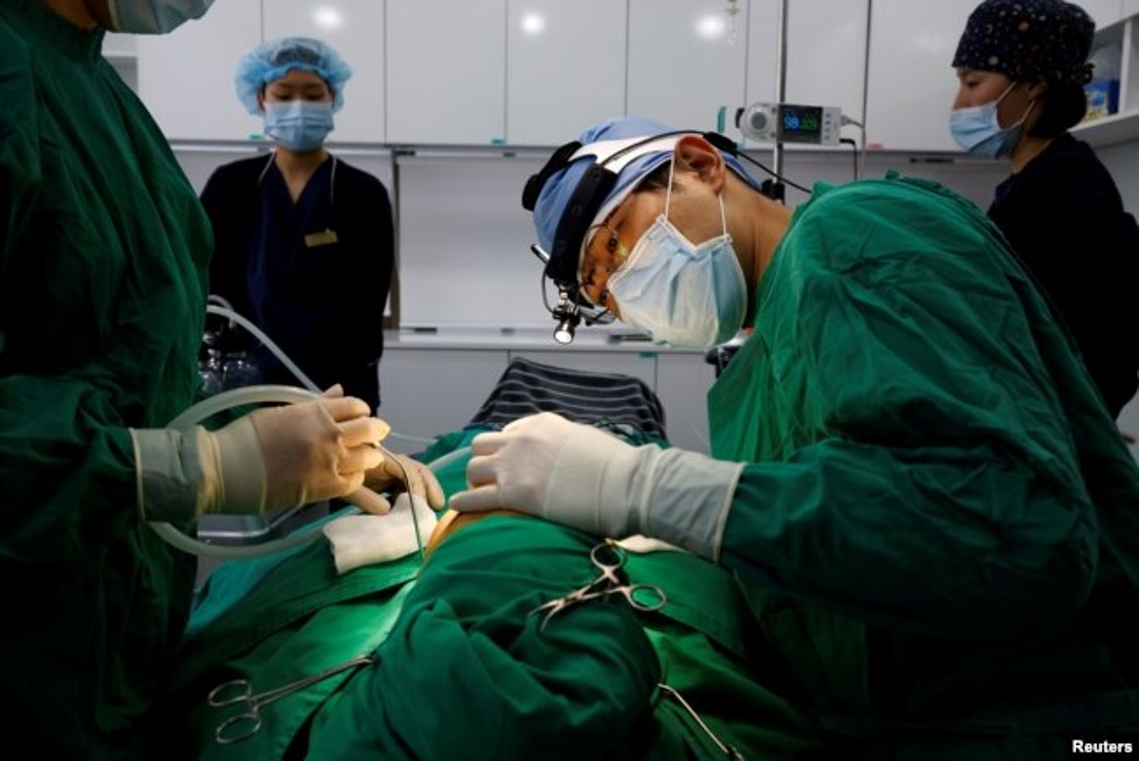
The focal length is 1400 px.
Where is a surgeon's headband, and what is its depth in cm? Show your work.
Pixel: (594, 190)
Edges: (545, 265), (694, 130)
Size in pixels = sqrt((694 - 545)^2 + (265 - 130)^2) = 201 px
True size ≈ 21.6 cm
Distance = focal length * true size / size in pixels = 1400 * 21.6 / 201 = 150.4 cm
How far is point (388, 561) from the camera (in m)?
1.46
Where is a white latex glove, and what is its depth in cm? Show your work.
Pixel: (600, 483)
Edges: (470, 462), (729, 504)
Size in pixels = sqrt((729 - 470)^2 + (504 - 462)^2) = 262 px
True size ≈ 23.3 cm
Distance = focal length * true size / size in pixels = 1400 * 23.3 / 262 = 124.5 cm
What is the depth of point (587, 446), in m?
1.26
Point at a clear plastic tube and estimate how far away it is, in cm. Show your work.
Pixel: (270, 544)
Edges: (151, 523), (466, 449)
Size in pixels = sqrt((466 - 151)^2 + (523 - 449)^2) = 324 px
True size ≈ 29.7 cm
Distance = focal length * true size / size in pixels = 1400 * 29.7 / 324 = 128.3 cm
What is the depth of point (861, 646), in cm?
120.5
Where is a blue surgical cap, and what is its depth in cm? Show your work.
Pixel: (624, 174)
Edges: (535, 206), (698, 130)
Size in pixels = sqrt((698 - 535)^2 + (206 - 130)^2) = 180 px
True size ≈ 19.7 cm
Distance = focal length * true size / size in pixels = 1400 * 19.7 / 180 = 153.2 cm
